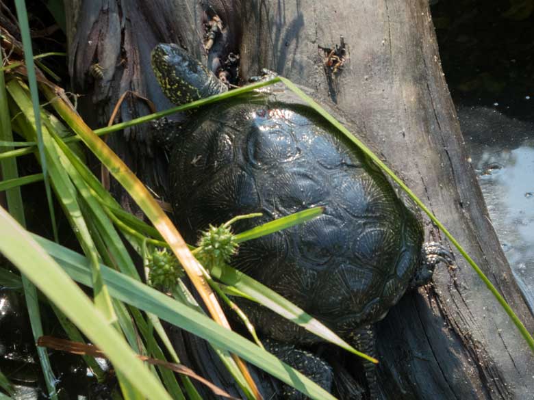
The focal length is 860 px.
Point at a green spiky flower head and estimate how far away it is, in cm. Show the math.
Pixel: (216, 245)
Edges: (202, 264), (229, 228)
Size in the image = √((229 − 202)² + (264 − 228)²) = 45 px
Real size ≈ 2.1 cm
Distance = focal length × real size ÷ size in the image = 860 × 2.1 ÷ 45 = 40.1 cm
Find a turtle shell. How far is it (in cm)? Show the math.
Pixel: (287, 183)
Edges: (196, 115), (396, 302)
Size in the image = √((396 − 196)² + (302 − 115)²) = 274 px
Real size ≈ 14.8 cm
Distance = focal length × real size ÷ size in the image = 860 × 14.8 ÷ 274 = 46.5 cm
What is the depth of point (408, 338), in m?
0.49
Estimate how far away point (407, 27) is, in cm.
55.6
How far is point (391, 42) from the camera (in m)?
0.55
